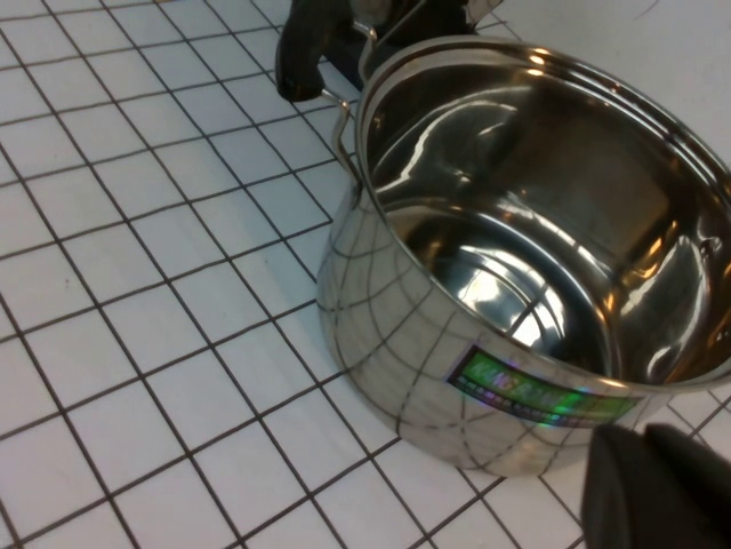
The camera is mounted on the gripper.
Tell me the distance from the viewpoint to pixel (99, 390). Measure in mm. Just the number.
351
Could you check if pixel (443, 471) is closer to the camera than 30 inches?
Yes
